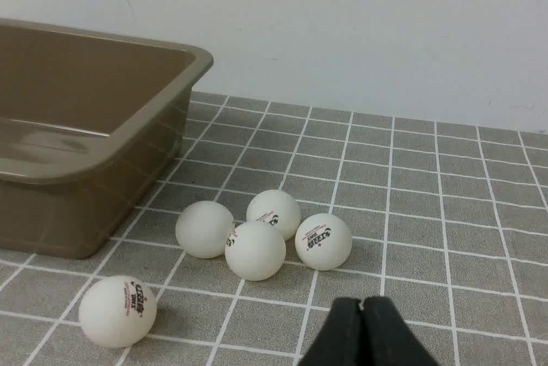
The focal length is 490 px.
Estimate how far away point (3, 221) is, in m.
0.32
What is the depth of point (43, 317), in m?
0.31
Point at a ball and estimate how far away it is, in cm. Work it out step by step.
Location: (118, 302)
Opposite edges: (117, 276), (117, 347)
Apparent size = 347 - 276 = 71 px
True size ≈ 4.0 cm
Distance = focal length · true size / apparent size = 490 · 4.0 / 71 = 27.6 cm
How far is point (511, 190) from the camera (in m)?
0.47
